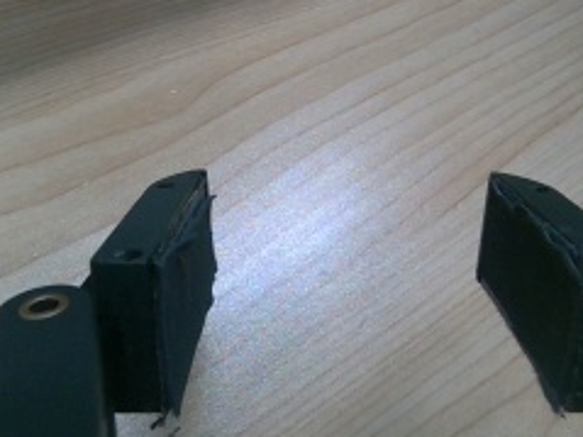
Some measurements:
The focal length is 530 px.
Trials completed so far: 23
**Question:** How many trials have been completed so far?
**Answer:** So far, 23 trials have been completed.

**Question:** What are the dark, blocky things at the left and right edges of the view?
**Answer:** They look like the fingers of the gripper.

**Question:** Tell me the distance from the camera to the tabletop located at (347, 84). Answer in a sentence.
**Answer:** The tabletop located at (347, 84) has a depth from the camera of 17.6 cm.

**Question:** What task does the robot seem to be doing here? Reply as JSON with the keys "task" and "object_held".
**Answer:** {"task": "unclear", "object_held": null}

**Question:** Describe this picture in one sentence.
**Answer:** Two dark gripper fingers are held apart over a light wood-grain surface with a bright patch of glare in the middle.

